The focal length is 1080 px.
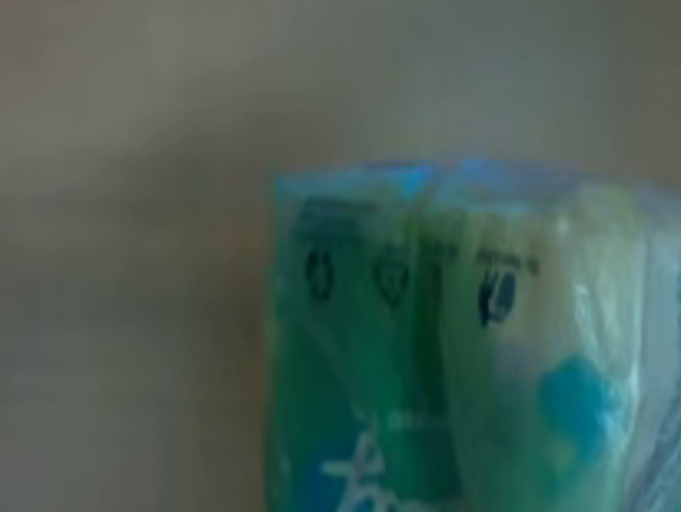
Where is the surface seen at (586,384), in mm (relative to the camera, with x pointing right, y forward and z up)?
(18, 80, -10)

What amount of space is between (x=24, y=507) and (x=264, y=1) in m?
0.13

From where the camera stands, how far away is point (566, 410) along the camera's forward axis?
0.08 metres

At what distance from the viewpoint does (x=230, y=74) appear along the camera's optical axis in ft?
0.88

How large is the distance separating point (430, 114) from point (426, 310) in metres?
0.18

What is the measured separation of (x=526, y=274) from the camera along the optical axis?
0.268 feet

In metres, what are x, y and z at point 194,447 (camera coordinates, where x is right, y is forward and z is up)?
(-0.032, 0.266, -0.044)

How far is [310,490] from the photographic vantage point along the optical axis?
11.1 cm

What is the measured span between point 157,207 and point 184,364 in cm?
3.7

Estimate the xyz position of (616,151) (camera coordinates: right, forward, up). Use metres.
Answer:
(0.071, 0.272, 0.027)

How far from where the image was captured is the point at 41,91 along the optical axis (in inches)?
10.47

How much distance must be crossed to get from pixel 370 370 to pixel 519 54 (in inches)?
7.25

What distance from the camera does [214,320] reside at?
0.876 ft

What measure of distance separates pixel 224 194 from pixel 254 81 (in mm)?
28

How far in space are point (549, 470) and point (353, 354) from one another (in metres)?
0.03

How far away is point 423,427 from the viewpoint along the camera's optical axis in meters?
0.10

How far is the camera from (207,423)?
267 millimetres

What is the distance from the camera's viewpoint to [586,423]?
0.08m
